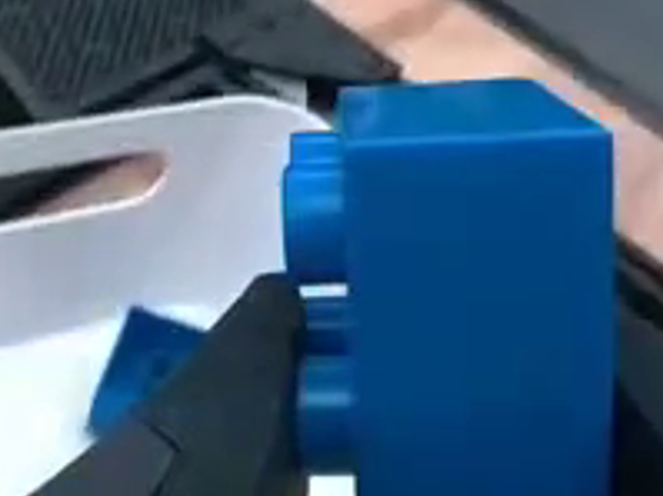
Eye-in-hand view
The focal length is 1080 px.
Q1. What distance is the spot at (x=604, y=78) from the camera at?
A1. 199.6 centimeters

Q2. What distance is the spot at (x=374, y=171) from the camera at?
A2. 8.1 centimeters

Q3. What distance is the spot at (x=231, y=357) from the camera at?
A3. 8.6 centimeters

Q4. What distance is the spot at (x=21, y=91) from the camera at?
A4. 33.5 centimeters

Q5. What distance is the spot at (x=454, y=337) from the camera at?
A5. 8.3 centimeters

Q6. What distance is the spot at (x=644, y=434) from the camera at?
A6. 7.6 centimeters

